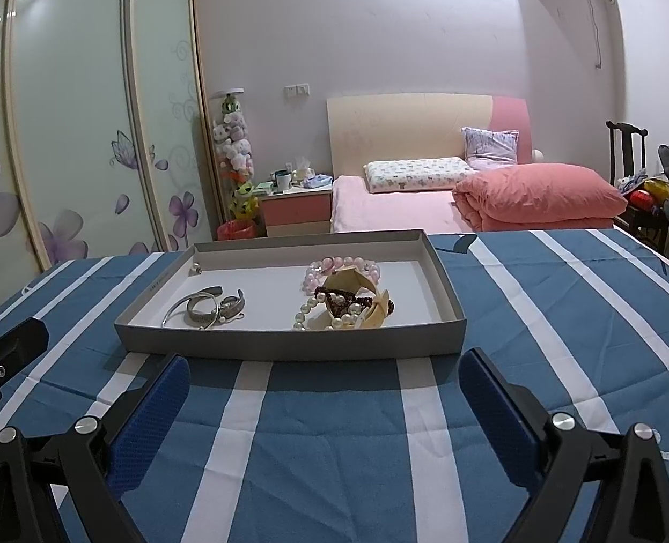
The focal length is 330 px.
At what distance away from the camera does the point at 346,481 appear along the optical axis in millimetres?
168

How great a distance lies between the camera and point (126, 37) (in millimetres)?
1078

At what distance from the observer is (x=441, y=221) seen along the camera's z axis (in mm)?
1387

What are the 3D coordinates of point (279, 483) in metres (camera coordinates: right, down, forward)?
(-0.032, 0.129, 0.168)

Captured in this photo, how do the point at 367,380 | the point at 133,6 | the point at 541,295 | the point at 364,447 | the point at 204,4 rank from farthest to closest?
the point at 204,4, the point at 133,6, the point at 541,295, the point at 367,380, the point at 364,447

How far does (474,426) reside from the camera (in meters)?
0.19

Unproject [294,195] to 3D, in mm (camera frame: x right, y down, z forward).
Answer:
(-246, -464, 1988)

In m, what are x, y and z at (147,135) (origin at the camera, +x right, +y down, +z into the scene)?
(-0.953, -0.691, 1.395)

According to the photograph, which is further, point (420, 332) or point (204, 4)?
point (204, 4)

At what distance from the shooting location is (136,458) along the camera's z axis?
6.5cm

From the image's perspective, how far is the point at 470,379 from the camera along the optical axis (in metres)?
0.10

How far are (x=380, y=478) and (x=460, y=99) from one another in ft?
7.63

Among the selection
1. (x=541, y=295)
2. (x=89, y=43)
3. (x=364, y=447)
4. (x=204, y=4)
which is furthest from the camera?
(x=204, y=4)

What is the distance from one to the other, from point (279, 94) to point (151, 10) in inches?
42.08

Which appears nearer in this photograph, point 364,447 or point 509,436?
point 509,436

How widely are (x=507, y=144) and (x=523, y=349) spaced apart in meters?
2.17

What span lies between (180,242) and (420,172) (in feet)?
4.77

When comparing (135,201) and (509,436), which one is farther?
(135,201)

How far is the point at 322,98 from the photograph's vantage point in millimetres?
2022

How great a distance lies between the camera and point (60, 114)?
811 millimetres

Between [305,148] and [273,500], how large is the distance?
225.1cm

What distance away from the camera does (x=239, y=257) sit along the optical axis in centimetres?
44.4

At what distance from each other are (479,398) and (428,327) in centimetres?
15.3
